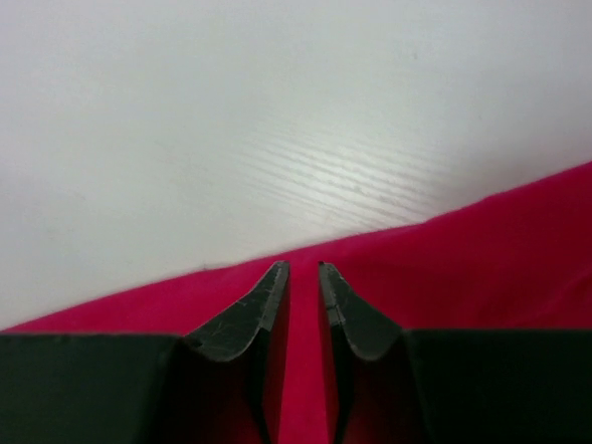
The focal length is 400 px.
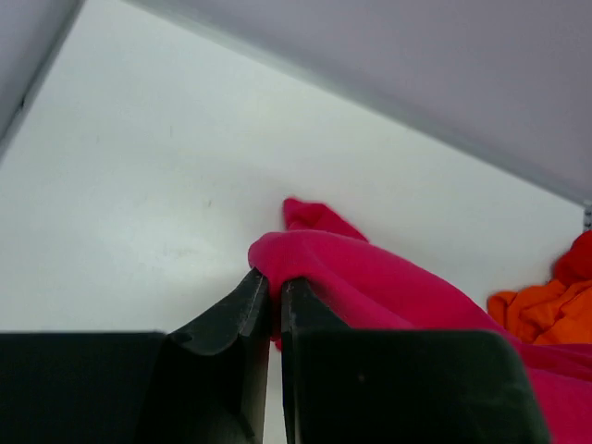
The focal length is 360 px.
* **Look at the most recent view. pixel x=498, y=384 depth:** 0.03 meters.
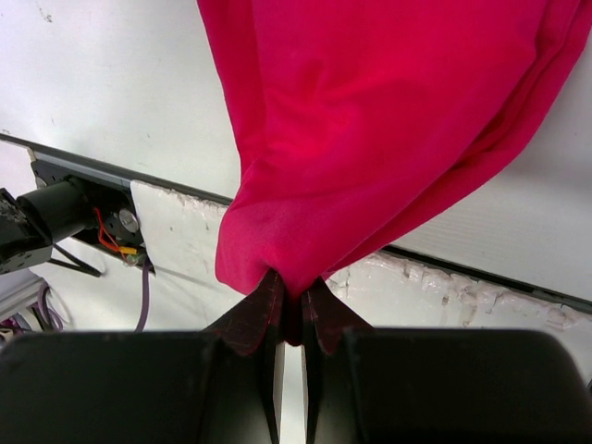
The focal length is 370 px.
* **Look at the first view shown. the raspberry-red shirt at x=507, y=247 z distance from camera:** 0.17 meters.
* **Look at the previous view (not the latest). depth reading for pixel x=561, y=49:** 0.50 meters.
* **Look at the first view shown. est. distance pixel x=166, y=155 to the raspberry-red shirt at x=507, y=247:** 0.19 meters.
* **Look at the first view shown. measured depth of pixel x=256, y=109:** 0.21 meters.
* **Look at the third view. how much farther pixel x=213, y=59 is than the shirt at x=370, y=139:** 0.04 meters.
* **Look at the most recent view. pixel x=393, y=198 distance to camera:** 0.16 meters.
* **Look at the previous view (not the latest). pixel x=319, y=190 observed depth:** 0.67 meters.
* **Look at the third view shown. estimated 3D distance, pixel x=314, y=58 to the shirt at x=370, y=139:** 0.06 meters.
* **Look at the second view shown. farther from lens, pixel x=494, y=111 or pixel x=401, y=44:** Pixel x=494, y=111.
